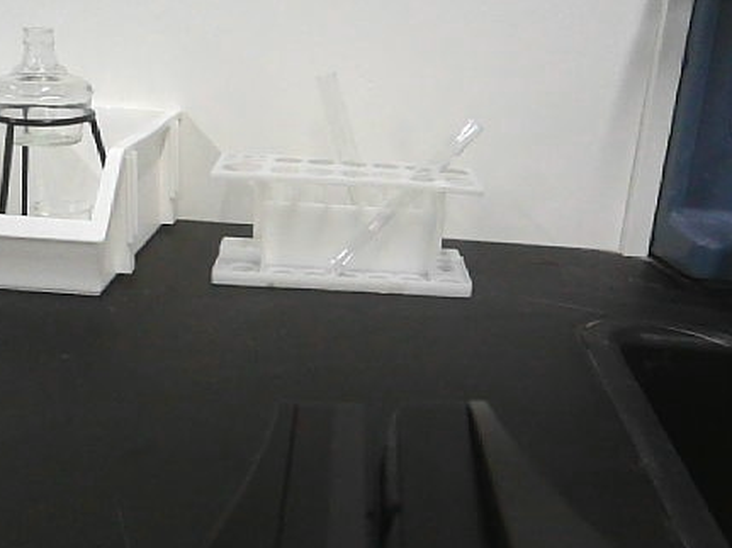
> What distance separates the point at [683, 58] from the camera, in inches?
Around 30.3 in.
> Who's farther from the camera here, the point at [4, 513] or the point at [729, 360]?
The point at [729, 360].
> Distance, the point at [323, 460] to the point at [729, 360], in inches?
Around 24.5 in.
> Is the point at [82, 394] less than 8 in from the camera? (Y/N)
N.
